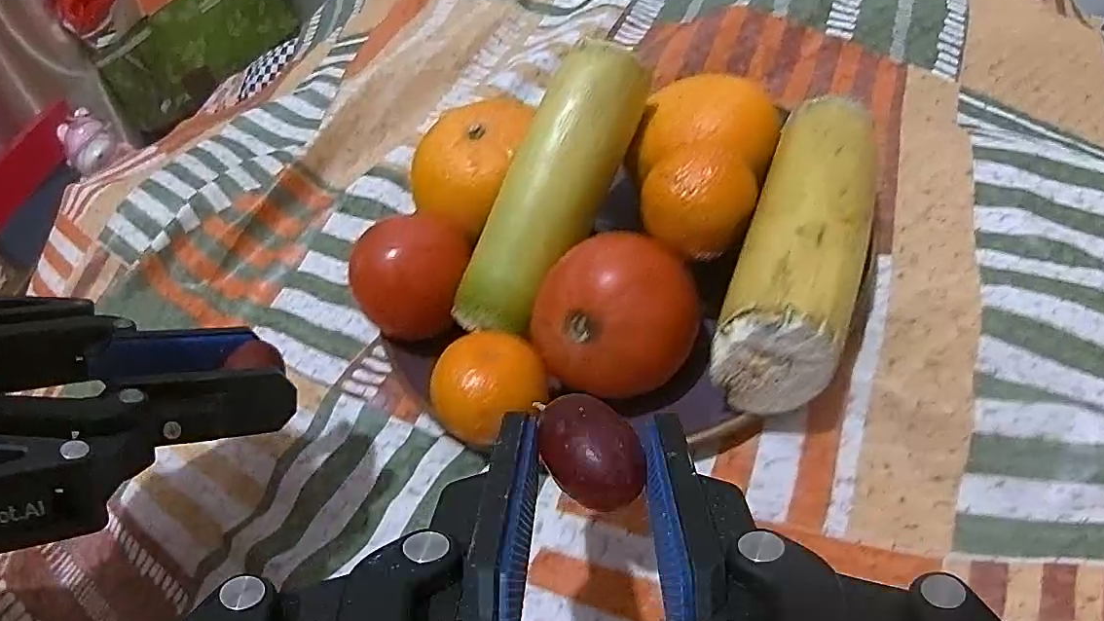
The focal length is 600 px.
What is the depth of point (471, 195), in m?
0.221
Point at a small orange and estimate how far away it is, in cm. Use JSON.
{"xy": [485, 374], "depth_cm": 16.7}
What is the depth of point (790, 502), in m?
0.153
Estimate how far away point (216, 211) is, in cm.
32.3
